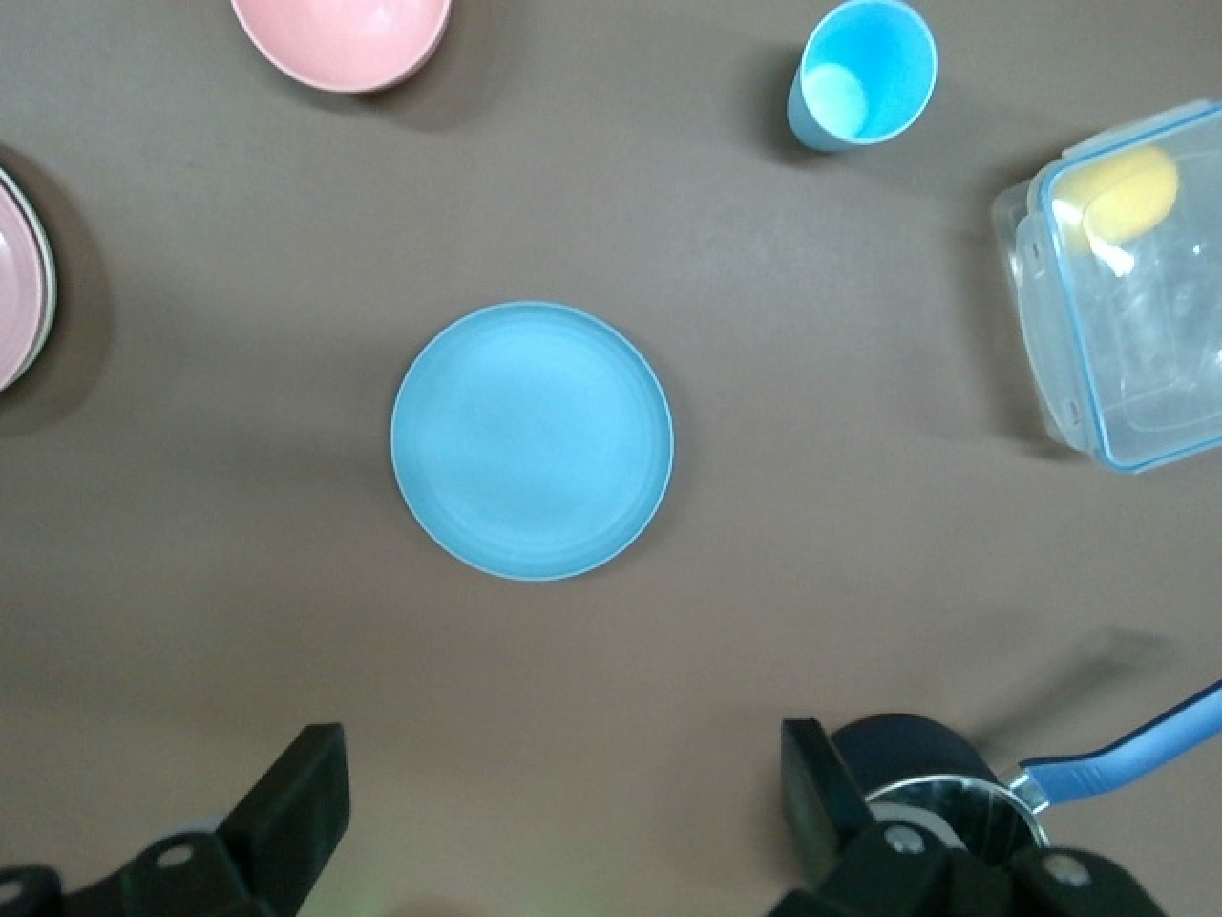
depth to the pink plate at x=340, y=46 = 0.479 m
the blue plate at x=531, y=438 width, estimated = 0.202 m
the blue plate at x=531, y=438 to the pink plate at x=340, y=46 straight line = 0.287 m
